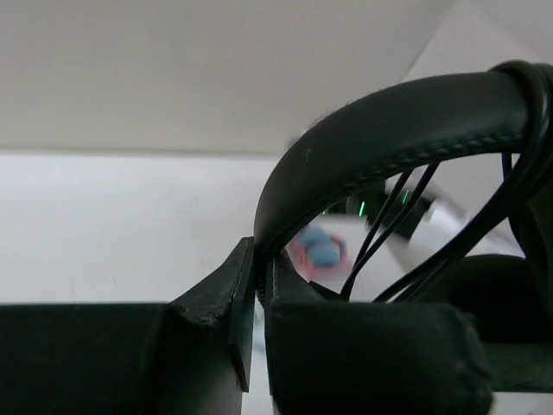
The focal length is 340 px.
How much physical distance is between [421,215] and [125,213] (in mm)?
558

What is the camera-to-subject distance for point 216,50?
651 millimetres

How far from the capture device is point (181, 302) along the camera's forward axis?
0.270 feet

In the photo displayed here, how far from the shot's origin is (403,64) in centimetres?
89.3

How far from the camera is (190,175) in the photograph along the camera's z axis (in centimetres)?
84.2

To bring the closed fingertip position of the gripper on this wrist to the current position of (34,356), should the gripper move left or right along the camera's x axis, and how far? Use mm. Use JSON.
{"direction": "left", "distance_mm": 17}

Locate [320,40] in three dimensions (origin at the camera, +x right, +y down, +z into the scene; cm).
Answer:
(9.4, -36.6, 72.5)

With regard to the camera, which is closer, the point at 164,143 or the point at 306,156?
the point at 306,156

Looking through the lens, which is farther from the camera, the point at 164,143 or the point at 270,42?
the point at 164,143

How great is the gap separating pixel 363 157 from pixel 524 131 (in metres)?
0.04

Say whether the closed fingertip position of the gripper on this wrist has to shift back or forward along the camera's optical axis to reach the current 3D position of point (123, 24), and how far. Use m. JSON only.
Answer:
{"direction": "forward", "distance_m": 0.399}

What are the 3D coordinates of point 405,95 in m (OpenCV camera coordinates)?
(0.035, -0.031, 0.092)

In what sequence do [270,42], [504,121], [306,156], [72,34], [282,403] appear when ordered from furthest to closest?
[270,42] → [72,34] → [306,156] → [504,121] → [282,403]

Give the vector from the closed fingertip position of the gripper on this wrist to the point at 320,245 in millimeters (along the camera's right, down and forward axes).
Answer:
(106, 65, 636)

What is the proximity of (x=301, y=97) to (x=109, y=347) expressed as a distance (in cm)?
87.3

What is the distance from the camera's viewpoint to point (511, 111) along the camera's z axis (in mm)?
82

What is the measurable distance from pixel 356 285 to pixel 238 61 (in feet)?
1.93

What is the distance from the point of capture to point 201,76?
2.259 feet

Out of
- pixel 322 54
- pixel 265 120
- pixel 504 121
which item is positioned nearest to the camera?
pixel 504 121

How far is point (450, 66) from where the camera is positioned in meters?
0.84

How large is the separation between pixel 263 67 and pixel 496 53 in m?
0.53

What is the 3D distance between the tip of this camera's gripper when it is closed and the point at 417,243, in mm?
387

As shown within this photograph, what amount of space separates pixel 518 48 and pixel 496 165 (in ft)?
0.82

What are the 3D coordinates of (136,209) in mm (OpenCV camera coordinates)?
(-295, -2, 711)

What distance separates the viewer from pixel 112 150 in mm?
756

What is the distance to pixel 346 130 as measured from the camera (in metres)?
0.10
